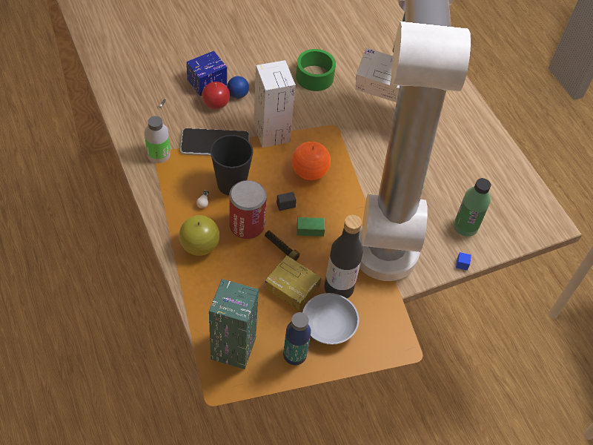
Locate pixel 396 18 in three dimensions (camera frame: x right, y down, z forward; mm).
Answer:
(255, -523, 2138)

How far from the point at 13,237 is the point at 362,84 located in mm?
1304

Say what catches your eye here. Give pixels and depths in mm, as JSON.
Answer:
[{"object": "block", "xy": [310, 226], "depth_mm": 1720}]

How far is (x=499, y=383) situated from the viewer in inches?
94.59

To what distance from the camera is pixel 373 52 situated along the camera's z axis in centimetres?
180.3

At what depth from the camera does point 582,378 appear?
95.59 inches

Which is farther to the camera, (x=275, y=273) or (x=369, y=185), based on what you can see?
(x=369, y=185)

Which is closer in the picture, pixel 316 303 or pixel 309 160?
pixel 316 303

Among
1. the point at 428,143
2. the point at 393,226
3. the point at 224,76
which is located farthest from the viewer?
the point at 224,76

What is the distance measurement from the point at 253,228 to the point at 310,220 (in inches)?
4.78

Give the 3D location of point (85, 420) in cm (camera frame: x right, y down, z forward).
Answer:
(-57.1, 53.5, 225.8)

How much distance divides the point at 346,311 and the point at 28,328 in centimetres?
116.8

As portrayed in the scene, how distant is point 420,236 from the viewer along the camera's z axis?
5.204 ft

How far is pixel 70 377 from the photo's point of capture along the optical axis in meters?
2.324

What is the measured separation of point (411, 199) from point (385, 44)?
2.199 feet

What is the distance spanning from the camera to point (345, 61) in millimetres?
2038

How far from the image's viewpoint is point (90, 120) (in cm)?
264.8

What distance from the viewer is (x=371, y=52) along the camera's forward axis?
180.3 centimetres
